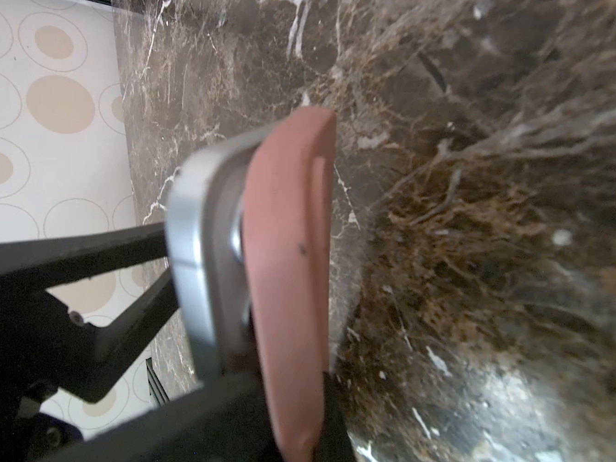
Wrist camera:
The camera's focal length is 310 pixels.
Of the two, point (3, 141) and point (521, 295), which is closest to the camera? point (521, 295)
Of the two, point (72, 65) and point (521, 434), which is closest to the camera? point (521, 434)
Of the two, point (346, 145) and point (76, 83), which is closest to the camera? point (346, 145)
